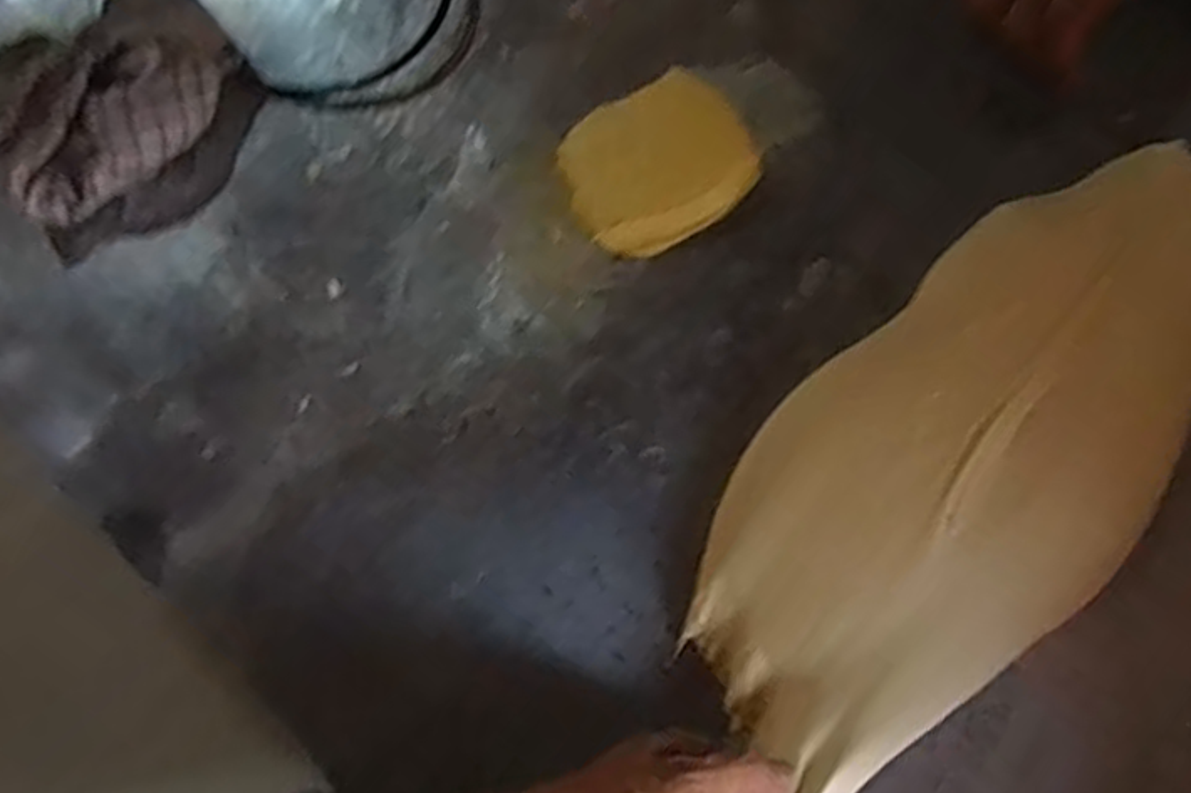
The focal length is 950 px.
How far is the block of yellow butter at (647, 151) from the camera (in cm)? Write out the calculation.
Edge pixels: (571, 212), (743, 117)
True size ≈ 11.0 cm
Size in pixels = √((743 − 571)² + (212 − 117)²) = 196 px
Distance from the camera = focal length × true size / size in pixels = 950 × 11.0 / 196 = 53.3 cm
